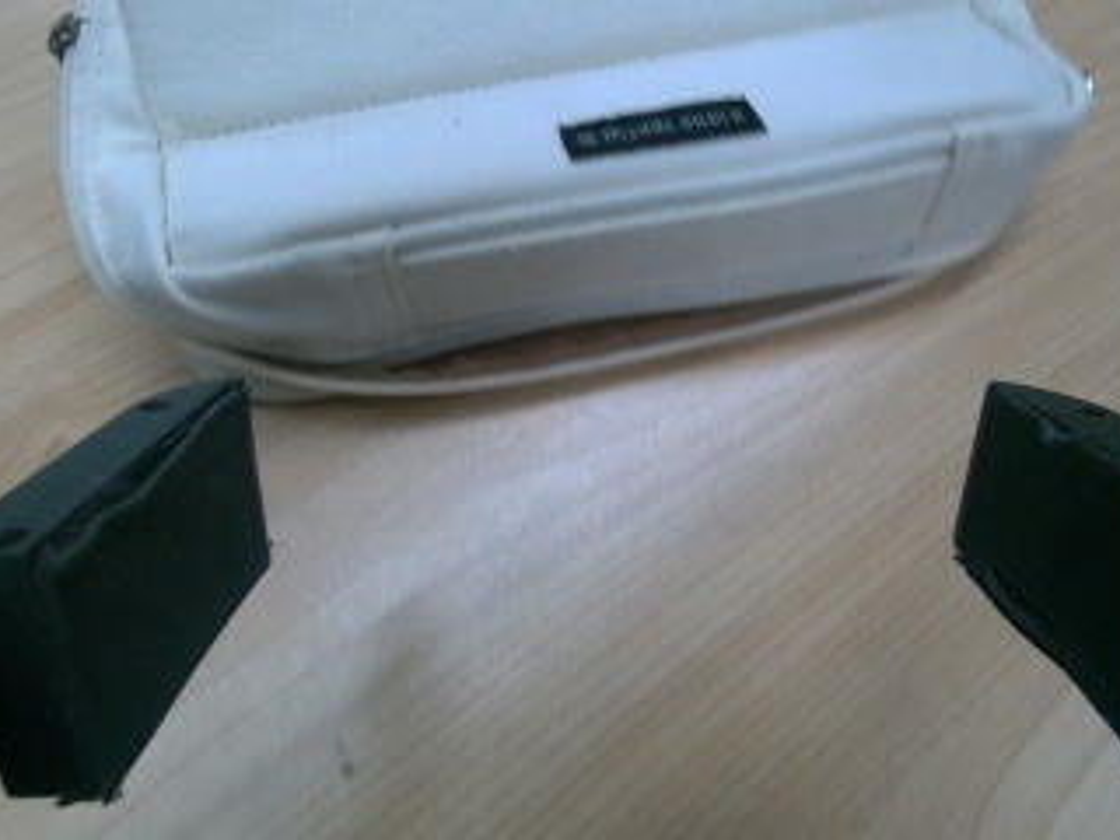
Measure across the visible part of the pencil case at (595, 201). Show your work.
Real size ~ 20.3 cm
Endpoints: (68, 201), (1023, 201)
Size in pixels = 1023 - 68 = 955 px
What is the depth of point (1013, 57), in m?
0.159
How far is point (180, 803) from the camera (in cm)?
13.7
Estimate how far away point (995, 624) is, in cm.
15.6
